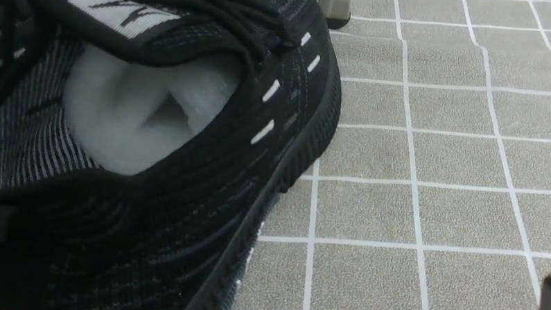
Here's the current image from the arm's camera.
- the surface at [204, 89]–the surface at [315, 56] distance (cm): 9
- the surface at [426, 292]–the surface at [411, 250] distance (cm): 2
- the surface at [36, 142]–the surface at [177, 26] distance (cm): 6
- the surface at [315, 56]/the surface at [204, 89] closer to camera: surface at [204, 89]
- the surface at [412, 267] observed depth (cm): 26
